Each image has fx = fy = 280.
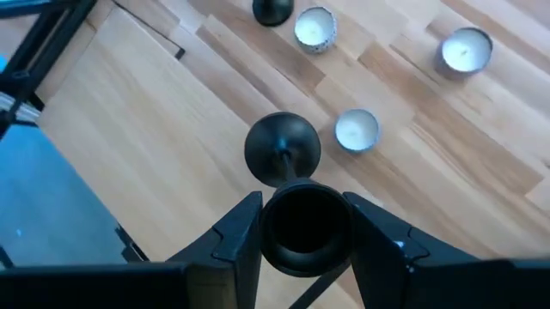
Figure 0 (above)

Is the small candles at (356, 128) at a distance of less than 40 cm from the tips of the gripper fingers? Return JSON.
{"estimate": true}
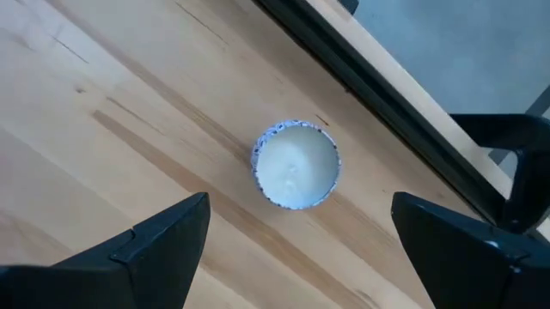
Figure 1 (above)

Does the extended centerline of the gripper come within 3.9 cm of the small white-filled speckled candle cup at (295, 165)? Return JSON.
{"estimate": true}
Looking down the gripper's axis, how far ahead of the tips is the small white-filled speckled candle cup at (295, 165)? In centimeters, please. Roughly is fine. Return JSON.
{"estimate_cm": 8}
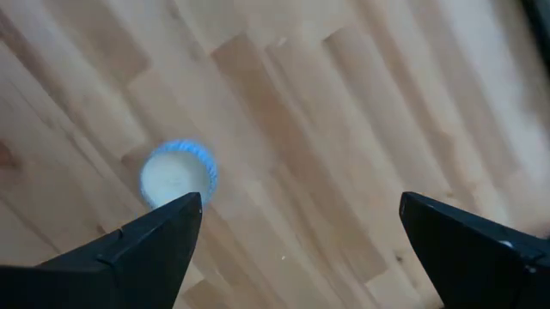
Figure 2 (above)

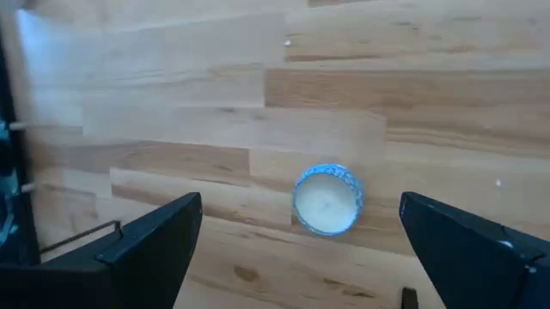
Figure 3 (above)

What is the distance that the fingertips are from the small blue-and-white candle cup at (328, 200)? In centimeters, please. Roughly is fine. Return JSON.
{"estimate_cm": 14}
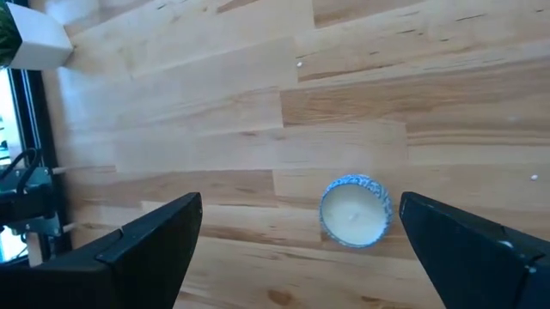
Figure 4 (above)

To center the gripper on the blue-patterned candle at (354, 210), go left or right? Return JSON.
{"estimate": "right"}
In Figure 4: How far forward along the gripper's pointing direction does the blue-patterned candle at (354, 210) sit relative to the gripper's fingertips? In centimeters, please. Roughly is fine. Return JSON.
{"estimate_cm": 12}
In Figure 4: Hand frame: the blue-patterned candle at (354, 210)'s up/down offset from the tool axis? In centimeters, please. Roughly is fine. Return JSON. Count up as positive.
{"up_cm": -8}
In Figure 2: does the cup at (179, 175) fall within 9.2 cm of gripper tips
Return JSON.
{"estimate": false}
